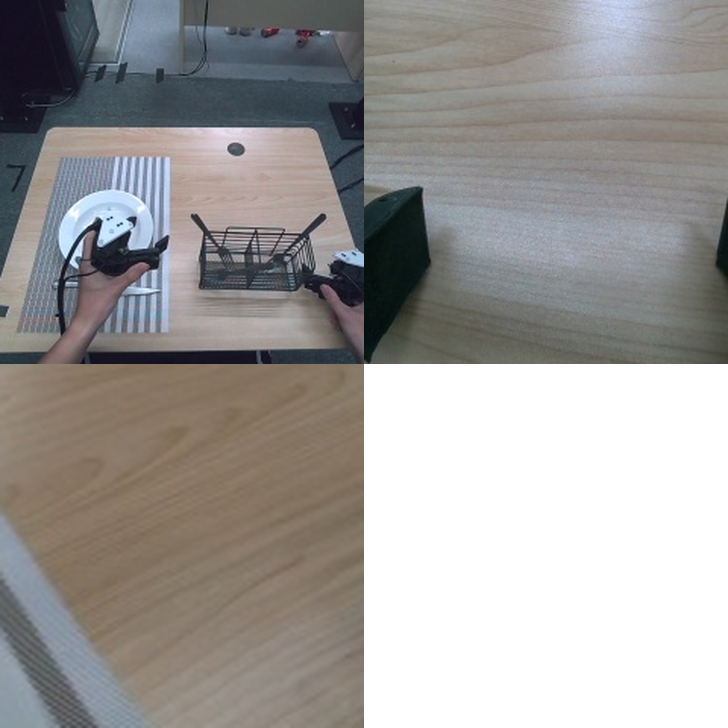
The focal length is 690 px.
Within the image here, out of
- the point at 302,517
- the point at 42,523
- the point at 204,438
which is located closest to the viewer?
the point at 42,523

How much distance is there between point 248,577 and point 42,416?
0.136 metres

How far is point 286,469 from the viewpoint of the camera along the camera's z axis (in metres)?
0.340

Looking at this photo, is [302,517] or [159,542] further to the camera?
[302,517]

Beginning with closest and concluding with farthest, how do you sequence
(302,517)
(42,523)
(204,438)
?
(42,523)
(302,517)
(204,438)

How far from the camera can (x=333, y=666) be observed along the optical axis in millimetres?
271

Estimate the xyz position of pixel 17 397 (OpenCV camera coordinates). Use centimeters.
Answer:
(-8.5, -7.7, 35.1)

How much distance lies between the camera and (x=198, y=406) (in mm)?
364

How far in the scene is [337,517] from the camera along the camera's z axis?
1.062 feet

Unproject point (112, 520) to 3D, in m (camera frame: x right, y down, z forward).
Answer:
(-0.031, -0.011, 0.304)

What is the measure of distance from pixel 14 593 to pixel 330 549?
0.140 m

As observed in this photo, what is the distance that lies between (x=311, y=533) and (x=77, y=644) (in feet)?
0.393

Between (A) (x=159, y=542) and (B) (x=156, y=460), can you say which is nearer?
(A) (x=159, y=542)

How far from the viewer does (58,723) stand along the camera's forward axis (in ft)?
0.789

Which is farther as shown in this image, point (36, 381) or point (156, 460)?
point (36, 381)

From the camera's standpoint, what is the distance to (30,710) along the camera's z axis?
0.214 meters

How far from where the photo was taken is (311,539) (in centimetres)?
31.3

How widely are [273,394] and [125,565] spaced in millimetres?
150

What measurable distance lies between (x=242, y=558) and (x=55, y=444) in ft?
0.353

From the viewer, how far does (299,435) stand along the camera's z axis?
359 millimetres

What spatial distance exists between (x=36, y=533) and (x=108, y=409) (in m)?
0.091

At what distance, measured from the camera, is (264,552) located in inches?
11.94

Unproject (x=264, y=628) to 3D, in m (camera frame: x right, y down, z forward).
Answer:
(0.033, 0.033, 0.278)
